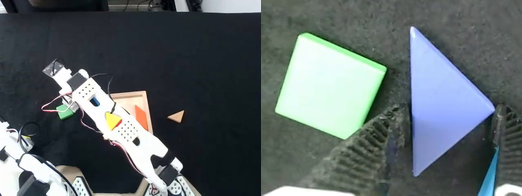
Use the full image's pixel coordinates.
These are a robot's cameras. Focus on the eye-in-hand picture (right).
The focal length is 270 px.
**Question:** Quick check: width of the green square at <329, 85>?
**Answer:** About 1.4 inches.

